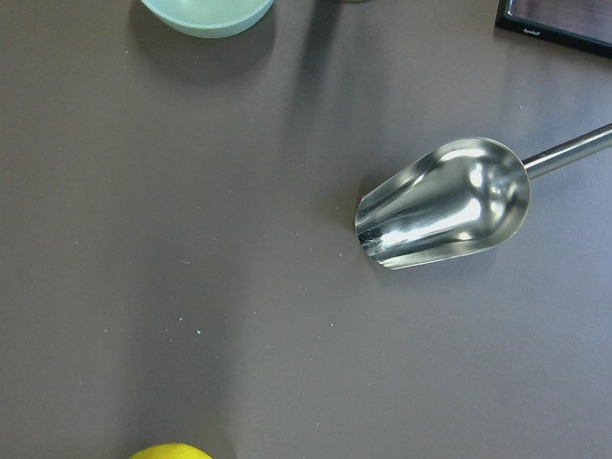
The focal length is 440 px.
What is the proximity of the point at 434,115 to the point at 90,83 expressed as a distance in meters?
0.32

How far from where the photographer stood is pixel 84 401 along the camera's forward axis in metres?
0.38

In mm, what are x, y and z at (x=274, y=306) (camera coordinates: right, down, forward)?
(-29, 71, 399)

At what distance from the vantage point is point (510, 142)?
1.391 ft

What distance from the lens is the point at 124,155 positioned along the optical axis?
40.1 cm

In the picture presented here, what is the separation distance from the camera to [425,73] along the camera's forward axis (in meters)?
0.42

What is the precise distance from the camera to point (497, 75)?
1.405ft

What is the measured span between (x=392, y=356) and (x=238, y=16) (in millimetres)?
343

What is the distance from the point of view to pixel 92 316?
0.39 m

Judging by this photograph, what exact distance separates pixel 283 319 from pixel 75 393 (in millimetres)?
191

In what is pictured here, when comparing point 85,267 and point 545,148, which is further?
point 545,148

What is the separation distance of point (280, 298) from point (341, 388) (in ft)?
0.32

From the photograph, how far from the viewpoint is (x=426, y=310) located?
1.336 ft

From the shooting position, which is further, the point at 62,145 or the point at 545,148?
the point at 545,148

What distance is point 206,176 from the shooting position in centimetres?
40.4

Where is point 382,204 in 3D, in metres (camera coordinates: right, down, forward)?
(0.068, -0.021, 0.398)

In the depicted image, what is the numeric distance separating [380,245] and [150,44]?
28.2cm

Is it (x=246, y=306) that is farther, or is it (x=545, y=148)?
(x=545, y=148)

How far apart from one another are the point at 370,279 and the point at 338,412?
0.401ft

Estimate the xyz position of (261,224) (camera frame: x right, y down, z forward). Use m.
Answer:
(-0.042, -0.003, 0.404)

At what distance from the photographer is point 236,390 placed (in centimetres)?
39.2
